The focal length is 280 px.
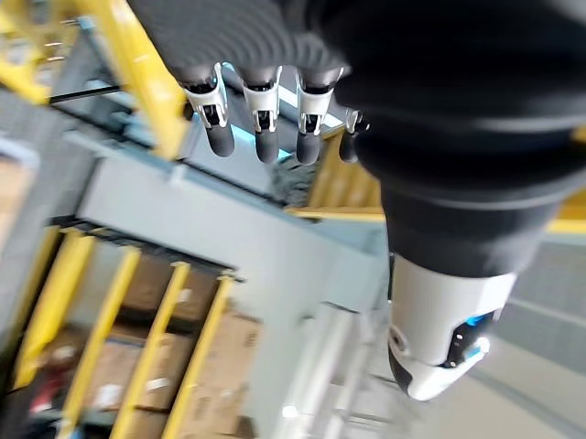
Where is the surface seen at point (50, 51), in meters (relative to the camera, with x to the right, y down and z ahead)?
(-0.843, -0.593, 0.920)

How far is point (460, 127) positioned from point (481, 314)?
0.241 feet

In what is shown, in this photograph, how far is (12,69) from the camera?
79.2cm

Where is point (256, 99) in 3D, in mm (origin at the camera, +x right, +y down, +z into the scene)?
(-27, -77, 166)

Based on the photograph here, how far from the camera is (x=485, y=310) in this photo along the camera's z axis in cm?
9.7

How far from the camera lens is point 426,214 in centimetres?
7.6

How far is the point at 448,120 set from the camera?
55mm

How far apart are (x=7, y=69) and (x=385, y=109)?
47.18 inches

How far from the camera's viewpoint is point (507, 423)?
6.061ft

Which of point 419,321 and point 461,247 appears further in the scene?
point 419,321

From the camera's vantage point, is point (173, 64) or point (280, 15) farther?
point (173, 64)

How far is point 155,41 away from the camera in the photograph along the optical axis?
9.5cm

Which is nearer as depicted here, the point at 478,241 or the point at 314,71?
the point at 478,241

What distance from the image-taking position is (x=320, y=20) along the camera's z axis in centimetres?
6.7

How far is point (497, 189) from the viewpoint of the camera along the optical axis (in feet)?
0.206

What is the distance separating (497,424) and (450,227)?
2627 millimetres

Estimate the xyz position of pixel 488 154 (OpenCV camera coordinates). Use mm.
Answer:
(42, -16, 62)

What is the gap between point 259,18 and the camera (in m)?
0.079

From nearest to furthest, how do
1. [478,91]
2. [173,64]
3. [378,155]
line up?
[478,91]
[378,155]
[173,64]

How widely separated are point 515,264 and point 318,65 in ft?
0.274

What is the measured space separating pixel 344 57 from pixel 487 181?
4.5 centimetres

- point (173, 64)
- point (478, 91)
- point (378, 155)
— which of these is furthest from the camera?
point (173, 64)

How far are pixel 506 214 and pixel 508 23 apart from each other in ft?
0.138
